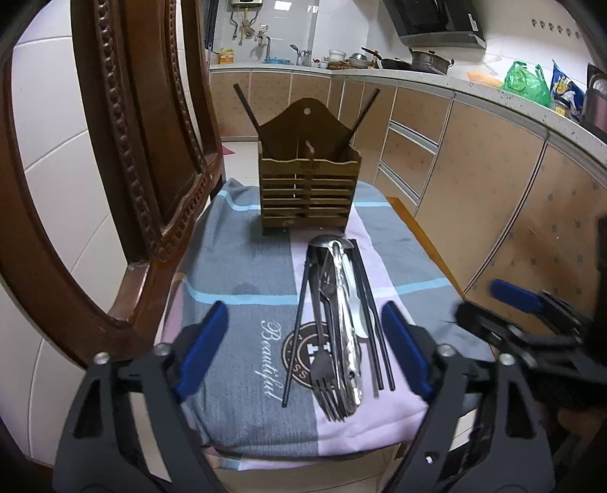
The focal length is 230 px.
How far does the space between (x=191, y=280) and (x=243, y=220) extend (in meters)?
0.153

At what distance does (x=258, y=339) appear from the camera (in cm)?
23.1

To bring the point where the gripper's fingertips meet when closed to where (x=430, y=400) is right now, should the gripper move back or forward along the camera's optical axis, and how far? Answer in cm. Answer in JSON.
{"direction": "back", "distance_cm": 7.3}

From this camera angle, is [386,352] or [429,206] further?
[429,206]

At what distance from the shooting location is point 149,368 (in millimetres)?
61

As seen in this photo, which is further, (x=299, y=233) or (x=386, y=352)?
(x=299, y=233)

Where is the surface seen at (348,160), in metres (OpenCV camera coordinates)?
(0.069, -0.123, 0.337)

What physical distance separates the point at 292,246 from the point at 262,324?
14.0 centimetres

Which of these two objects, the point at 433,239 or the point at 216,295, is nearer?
the point at 216,295

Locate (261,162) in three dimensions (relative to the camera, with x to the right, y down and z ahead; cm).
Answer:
(-5.5, -10.3, 28.9)

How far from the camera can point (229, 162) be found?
1644mm

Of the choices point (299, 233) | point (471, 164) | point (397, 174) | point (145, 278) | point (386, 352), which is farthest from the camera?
point (397, 174)

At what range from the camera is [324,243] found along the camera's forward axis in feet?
1.048

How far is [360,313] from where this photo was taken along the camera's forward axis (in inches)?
10.23

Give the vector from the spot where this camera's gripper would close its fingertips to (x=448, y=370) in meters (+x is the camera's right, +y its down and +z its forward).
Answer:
(0.052, 0.011, -0.068)

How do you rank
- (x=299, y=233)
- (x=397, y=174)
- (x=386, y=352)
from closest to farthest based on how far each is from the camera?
(x=386, y=352), (x=299, y=233), (x=397, y=174)

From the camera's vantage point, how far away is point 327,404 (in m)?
0.179

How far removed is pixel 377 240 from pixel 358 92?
1416 mm

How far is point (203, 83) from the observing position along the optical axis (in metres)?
0.298

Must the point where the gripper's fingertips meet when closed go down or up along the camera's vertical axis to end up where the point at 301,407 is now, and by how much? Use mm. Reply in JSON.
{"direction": "down", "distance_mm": 119}

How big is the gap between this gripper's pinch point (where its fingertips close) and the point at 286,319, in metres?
0.138

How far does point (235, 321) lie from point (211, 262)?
0.103 m

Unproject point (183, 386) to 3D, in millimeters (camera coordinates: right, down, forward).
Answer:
(-42, 51, 63)

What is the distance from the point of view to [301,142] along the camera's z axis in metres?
0.335

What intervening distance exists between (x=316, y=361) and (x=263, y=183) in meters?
0.233

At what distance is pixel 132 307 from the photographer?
13.6 cm

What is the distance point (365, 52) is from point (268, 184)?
2434mm
